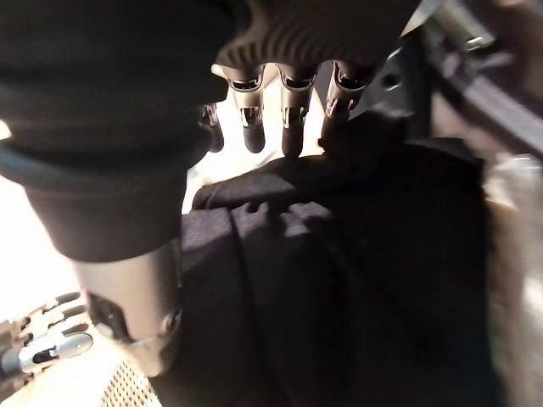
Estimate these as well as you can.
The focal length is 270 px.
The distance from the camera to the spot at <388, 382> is 0.101 m.
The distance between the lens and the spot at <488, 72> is 0.166 m.
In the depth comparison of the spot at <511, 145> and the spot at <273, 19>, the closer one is the spot at <273, 19>.
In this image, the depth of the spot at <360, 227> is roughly 0.128 m.
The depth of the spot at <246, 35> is 0.069 m.
